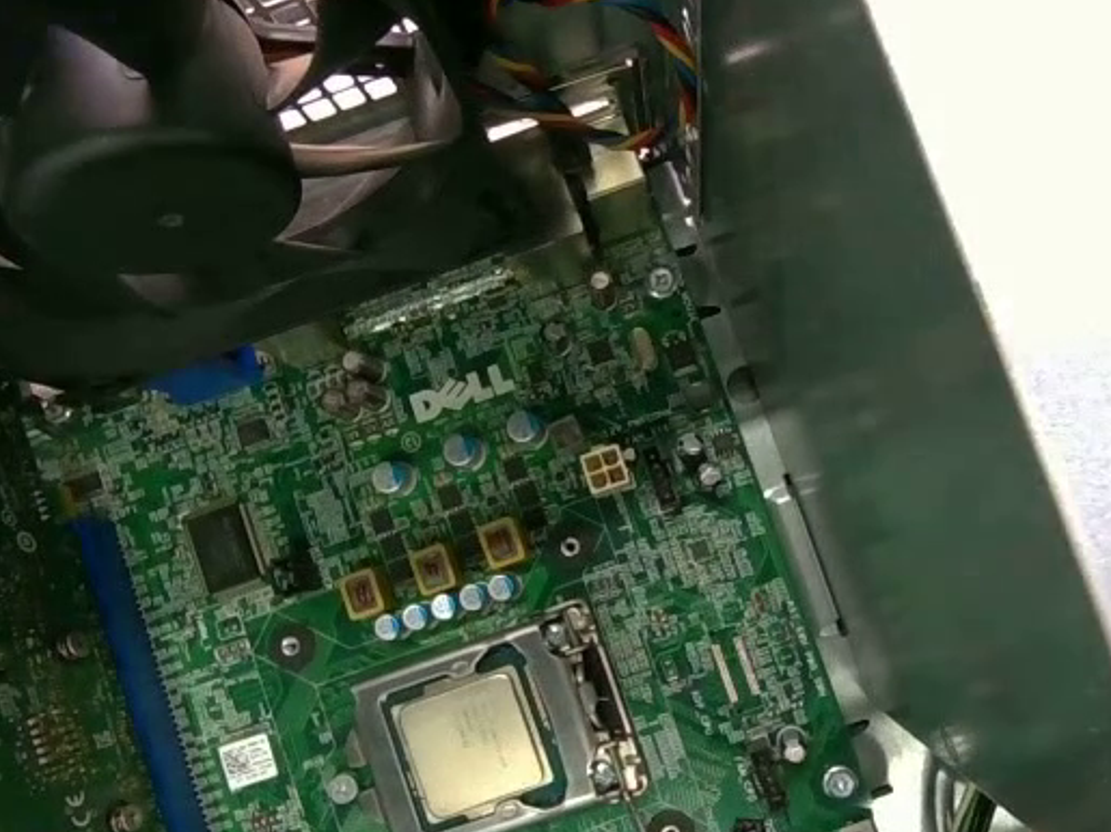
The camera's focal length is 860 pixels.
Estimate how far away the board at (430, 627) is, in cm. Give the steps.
Actual span ≈ 15.8 cm
Edge pixels: (176, 706), (771, 522)
Apparent span = sqrt((771 - 176)^2 + (706 - 522)^2) = 623 px
Distance = focal length * actual span / apparent span = 860 * 15.8 / 623 = 21.8 cm
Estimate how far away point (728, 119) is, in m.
0.144
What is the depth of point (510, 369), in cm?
21.8
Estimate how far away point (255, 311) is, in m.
0.165
